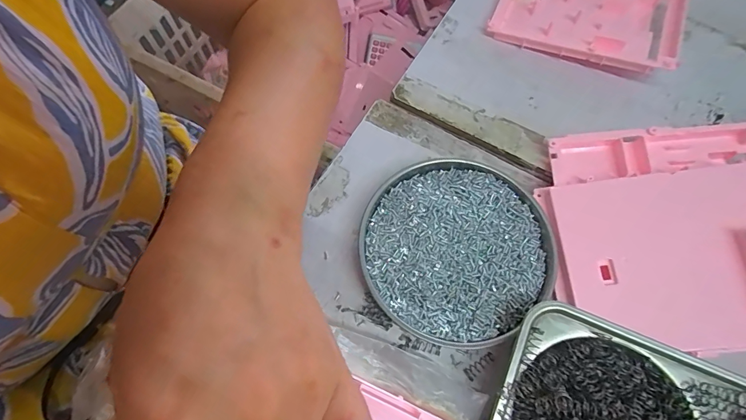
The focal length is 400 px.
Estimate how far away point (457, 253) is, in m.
0.283
